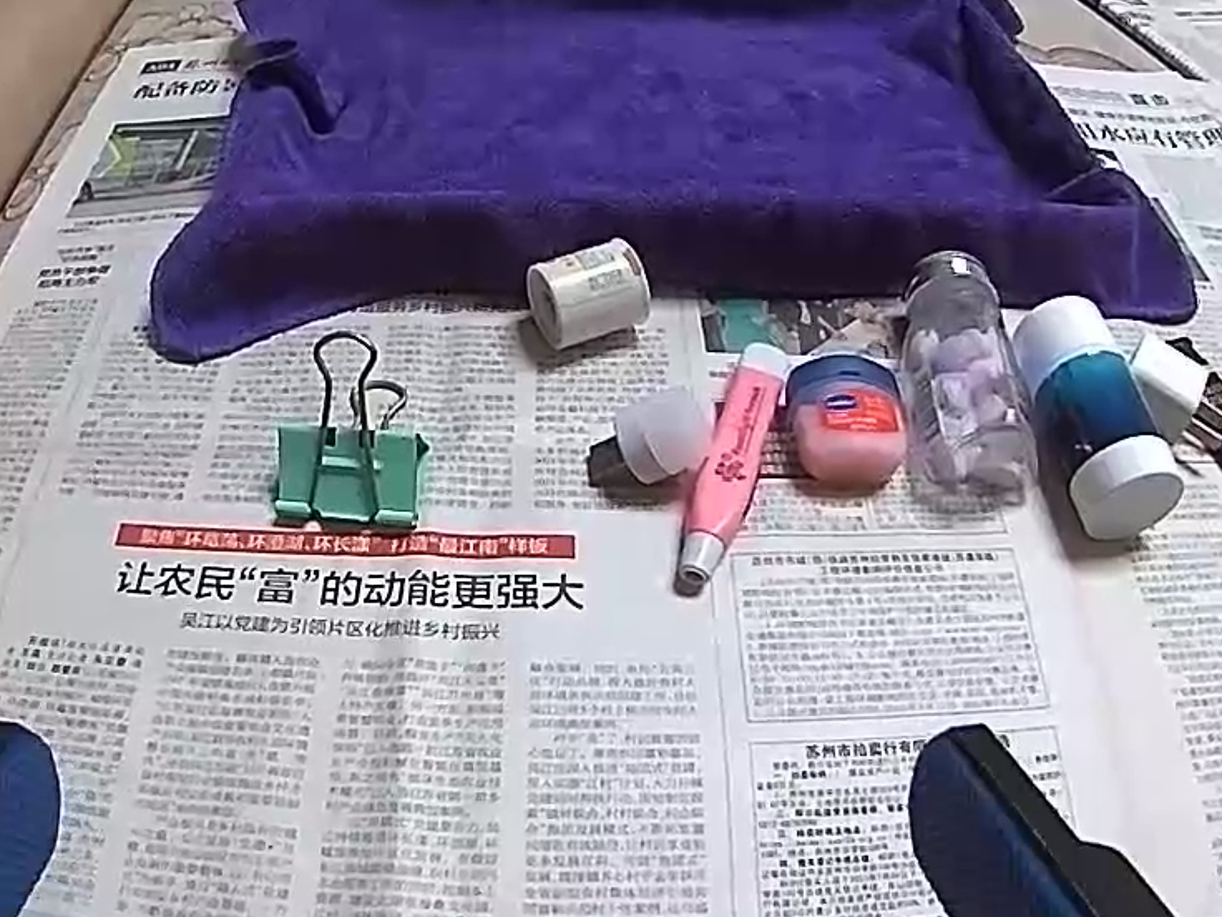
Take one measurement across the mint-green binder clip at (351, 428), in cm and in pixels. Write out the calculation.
Actual size ≈ 4.2 cm
Edge pixels: (281, 423), (419, 434)
Apparent size = √((419 − 281)² + (434 − 423)²) = 138 px
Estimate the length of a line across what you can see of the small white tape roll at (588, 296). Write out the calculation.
Actual size ≈ 3.8 cm
Edge pixels: (531, 313), (645, 276)
Apparent size = √((645 − 531)² + (313 − 276)²) = 120 px
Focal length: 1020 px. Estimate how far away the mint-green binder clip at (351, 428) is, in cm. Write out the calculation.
Distance from the camera = focal length × actual size ÷ apparent size = 1020 × 4.2 ÷ 138 = 31.0 cm
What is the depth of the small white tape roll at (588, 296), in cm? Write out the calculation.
Distance from the camera = focal length × actual size ÷ apparent size = 1020 × 3.8 ÷ 120 = 32.3 cm
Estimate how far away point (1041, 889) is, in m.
0.075
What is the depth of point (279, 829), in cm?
23.5
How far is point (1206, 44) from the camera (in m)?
0.501
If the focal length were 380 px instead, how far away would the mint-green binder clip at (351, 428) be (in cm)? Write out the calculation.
Distance from the camera = focal length × actual size ÷ apparent size = 380 × 4.2 ÷ 138 = 11.6 cm
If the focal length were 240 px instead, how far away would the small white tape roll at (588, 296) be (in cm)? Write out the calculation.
Distance from the camera = focal length × actual size ÷ apparent size = 240 × 3.8 ÷ 120 = 7.6 cm
